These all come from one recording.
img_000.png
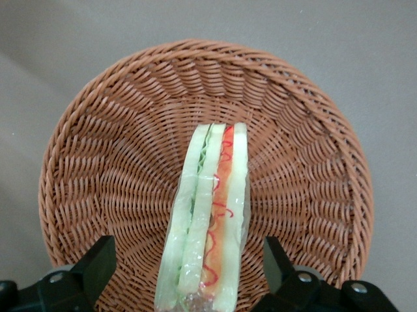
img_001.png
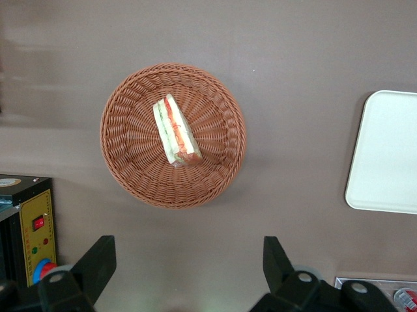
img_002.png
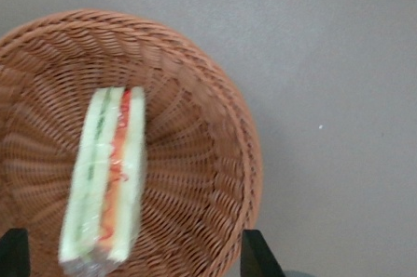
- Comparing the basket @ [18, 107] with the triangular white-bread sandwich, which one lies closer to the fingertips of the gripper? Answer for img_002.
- The triangular white-bread sandwich
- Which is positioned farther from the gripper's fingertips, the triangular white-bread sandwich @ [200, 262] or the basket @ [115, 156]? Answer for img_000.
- The basket
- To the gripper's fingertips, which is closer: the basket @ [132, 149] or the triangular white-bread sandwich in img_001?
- The triangular white-bread sandwich
